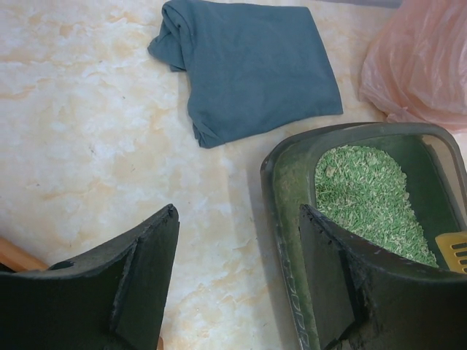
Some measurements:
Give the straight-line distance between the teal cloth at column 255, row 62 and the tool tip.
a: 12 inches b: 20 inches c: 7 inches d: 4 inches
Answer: a
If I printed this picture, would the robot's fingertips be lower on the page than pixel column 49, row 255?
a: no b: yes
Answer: a
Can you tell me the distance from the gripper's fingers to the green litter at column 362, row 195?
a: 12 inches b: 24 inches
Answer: a
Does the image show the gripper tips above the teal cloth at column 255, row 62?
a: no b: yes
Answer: a
